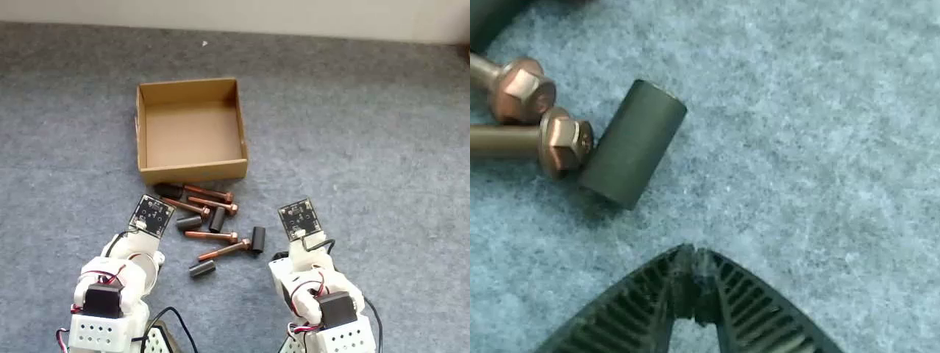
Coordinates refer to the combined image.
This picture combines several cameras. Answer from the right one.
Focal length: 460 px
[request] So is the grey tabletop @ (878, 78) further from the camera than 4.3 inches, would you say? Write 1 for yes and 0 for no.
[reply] 1
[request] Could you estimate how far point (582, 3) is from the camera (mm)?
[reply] 146 millimeters
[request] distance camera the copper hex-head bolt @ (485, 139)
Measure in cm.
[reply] 13.1 centimeters
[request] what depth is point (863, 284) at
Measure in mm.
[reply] 134 millimeters
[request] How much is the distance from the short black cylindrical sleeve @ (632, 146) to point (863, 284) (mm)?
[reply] 78 millimeters
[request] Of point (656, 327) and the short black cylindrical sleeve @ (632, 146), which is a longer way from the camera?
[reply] the short black cylindrical sleeve @ (632, 146)
